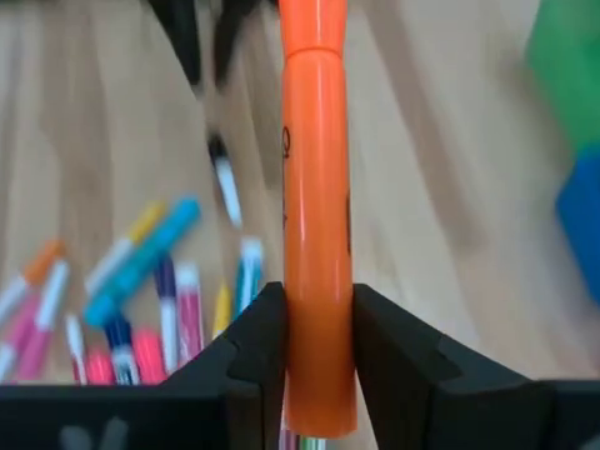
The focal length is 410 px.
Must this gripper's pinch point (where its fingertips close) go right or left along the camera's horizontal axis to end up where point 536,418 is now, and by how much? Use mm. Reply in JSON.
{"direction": "right", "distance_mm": 18}

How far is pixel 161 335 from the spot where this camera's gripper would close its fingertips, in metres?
0.22

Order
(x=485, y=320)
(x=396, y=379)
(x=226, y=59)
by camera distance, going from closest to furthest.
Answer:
(x=396, y=379), (x=226, y=59), (x=485, y=320)

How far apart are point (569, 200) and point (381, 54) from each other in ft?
0.69

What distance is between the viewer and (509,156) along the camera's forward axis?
1.165ft

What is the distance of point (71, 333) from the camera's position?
288mm

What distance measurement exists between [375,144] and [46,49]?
34.4cm

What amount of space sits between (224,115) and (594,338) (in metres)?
0.34

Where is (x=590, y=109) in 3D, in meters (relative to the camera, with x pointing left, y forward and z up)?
(-0.225, 0.324, 0.089)

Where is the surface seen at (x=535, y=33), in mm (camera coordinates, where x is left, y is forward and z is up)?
(-210, 372, 172)

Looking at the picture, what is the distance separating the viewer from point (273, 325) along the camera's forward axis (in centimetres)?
7.9

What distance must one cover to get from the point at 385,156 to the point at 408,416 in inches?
12.01

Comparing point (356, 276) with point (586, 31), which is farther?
point (586, 31)

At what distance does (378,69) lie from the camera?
0.39m

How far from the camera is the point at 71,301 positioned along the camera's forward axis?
0.998 feet

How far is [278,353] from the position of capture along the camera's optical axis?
0.248 feet

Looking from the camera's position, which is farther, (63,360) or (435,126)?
(435,126)

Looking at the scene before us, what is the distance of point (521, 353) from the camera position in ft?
0.97

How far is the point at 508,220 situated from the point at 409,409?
305 millimetres

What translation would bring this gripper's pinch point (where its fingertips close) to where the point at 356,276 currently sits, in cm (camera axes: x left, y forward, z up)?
(-3.9, 20.6, -2.1)

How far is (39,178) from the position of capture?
344mm

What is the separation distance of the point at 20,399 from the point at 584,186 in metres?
0.34

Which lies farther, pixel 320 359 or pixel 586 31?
pixel 586 31

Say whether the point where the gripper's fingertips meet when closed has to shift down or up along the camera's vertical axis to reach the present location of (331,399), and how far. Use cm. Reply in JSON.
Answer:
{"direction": "down", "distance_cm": 2.1}

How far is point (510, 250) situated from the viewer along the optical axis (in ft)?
1.06

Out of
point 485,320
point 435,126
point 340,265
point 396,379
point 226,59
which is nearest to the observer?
point 396,379

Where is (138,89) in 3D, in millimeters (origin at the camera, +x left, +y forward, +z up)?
(155, 380, 130)
